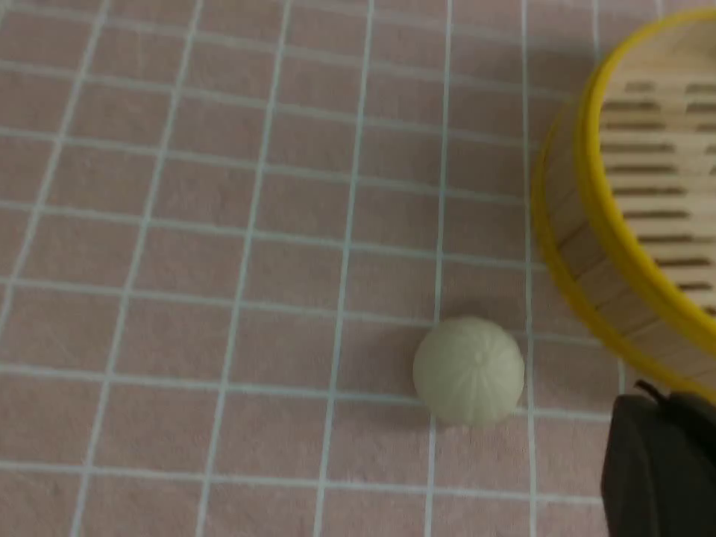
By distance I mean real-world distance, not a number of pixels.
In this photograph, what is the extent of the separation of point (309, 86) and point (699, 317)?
229mm

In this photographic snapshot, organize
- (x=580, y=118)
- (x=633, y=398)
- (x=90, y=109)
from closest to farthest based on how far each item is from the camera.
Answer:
(x=633, y=398), (x=580, y=118), (x=90, y=109)

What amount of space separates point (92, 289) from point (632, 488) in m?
0.265

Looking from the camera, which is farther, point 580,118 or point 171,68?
point 171,68

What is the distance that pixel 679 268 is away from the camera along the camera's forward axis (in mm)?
328

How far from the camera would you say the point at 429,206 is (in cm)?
35.1

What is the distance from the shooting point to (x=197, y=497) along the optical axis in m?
0.280

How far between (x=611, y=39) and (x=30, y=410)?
385 mm

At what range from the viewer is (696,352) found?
0.944 ft

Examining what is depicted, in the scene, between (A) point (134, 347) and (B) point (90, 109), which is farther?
(B) point (90, 109)

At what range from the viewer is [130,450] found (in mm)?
284

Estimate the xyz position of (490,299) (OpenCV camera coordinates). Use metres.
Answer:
(0.066, 0.015, 0.333)

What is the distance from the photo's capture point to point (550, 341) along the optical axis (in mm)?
328

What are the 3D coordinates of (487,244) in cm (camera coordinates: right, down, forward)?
(6.7, -1.3, 34.6)

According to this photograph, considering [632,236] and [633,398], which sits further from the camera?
[632,236]

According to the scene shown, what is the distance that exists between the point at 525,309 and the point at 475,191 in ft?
0.231

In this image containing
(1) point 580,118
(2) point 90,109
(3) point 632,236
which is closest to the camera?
(3) point 632,236

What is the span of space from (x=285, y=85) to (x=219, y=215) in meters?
0.088

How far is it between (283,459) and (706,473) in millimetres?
222

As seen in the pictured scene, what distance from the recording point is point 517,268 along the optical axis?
343mm

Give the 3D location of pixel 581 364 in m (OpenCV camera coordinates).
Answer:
(0.110, 0.047, 0.326)

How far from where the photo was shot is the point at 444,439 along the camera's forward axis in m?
0.302

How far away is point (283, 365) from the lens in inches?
12.03
